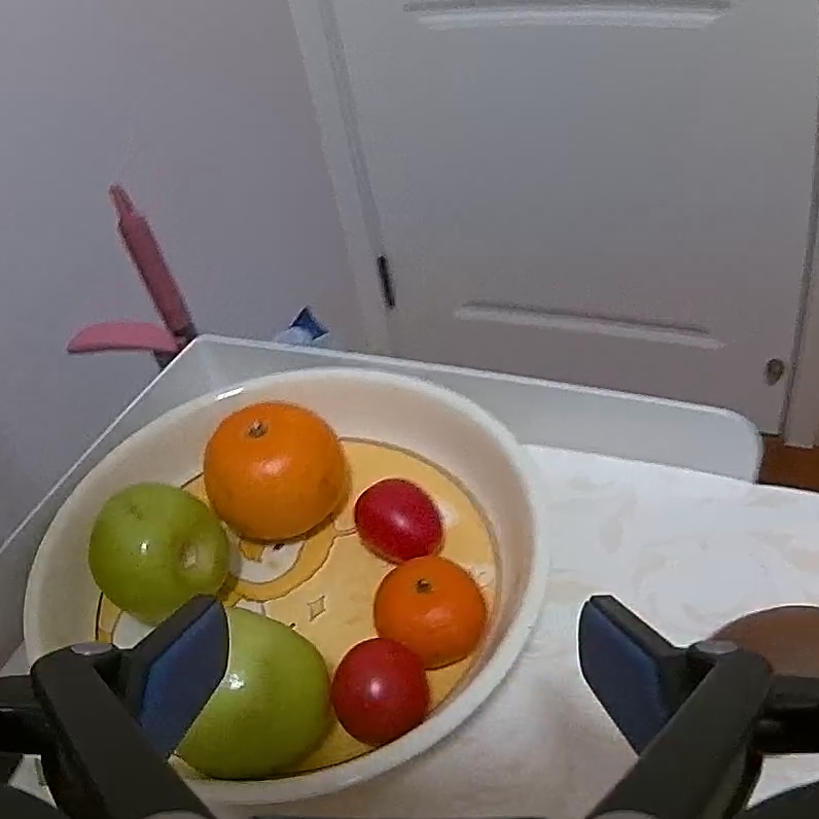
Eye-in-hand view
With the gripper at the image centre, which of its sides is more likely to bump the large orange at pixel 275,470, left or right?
left
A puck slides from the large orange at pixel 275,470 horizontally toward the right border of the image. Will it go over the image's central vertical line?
yes
